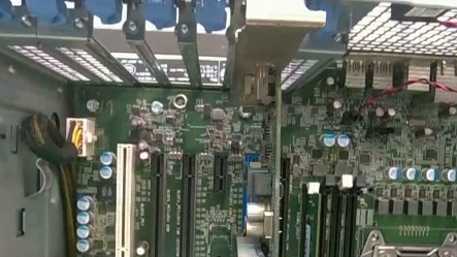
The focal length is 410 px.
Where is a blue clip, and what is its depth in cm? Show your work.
Pixel: (157, 7)
Edges: (143, 9), (175, 9)
Apparent size = 175 − 143 = 32 px
Actual size ≈ 1.1 cm
Depth = focal length × actual size / apparent size = 410 × 1.1 / 32 = 14.1 cm
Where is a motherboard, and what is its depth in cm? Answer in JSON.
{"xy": [214, 135], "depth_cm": 26.6}
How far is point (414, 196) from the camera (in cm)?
27.5
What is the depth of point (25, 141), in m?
0.200
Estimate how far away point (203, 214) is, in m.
0.268
